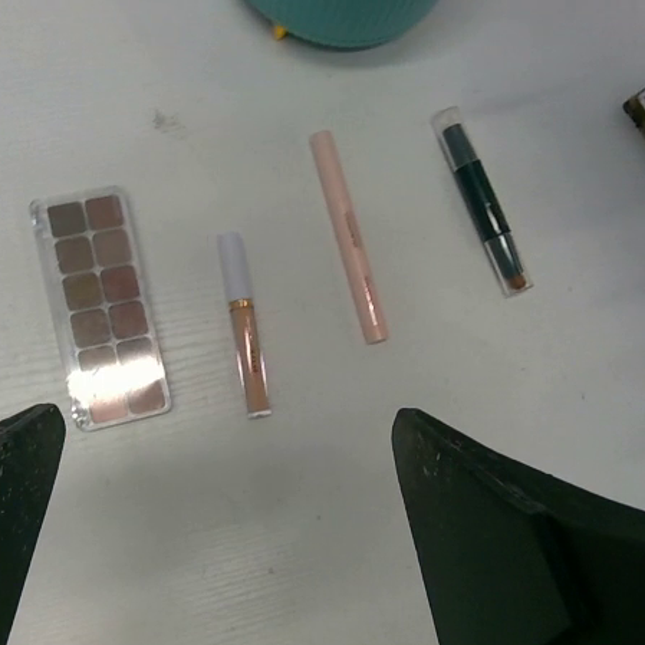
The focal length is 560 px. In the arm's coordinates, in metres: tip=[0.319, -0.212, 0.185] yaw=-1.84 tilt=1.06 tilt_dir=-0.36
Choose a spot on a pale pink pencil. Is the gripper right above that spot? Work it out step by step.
Pale pink pencil: pixel (342, 211)
Where the gripper would land: (188, 434)
Offset right in the picture ~ 0.087 m
Offset up in the picture ~ 0.132 m
Picture right, in the arm's axes = (cos(yaw), sin(yaw)) = (cos(-1.84), sin(-1.84)) = (-0.266, -0.964)
Picture up, in the arm's axes = (-sin(yaw), cos(yaw)) = (0.964, -0.266)
Move = offset right * picture right + offset up * picture up = 0.087 * (-0.266, -0.964) + 0.132 * (0.964, -0.266) = (0.104, -0.119) m
New position = tip + move = (0.319, -0.212) + (0.104, -0.119) = (0.423, -0.331) m
Length of the move = sqrt(0.104**2 + (-0.119)**2) = 0.158 m
Lined up (within 0.02 m)? 0.158 >= 0.02, so no
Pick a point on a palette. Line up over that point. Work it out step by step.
Palette: pixel (86, 233)
Where the gripper would land: (188, 434)
Offset right in the picture ~ -0.060 m
Offset up in the picture ~ 0.110 m
Picture right, in the arm's axes = (cos(yaw), sin(yaw)) = (cos(-1.84), sin(-1.84)) = (-0.266, -0.964)
Picture up, in the arm's axes = (-sin(yaw), cos(yaw)) = (0.964, -0.266)
Move = offset right * picture right + offset up * picture up = -0.060 * (-0.266, -0.964) + 0.110 * (0.964, -0.266) = (0.122, 0.029) m
New position = tip + move = (0.319, -0.212) + (0.122, 0.029) = (0.441, -0.183) m
Length of the move = sqrt(0.122**2 + 0.029**2) = 0.125 m
Lined up to begin with (within 0.02 m)? 0.125 >= 0.02, so no
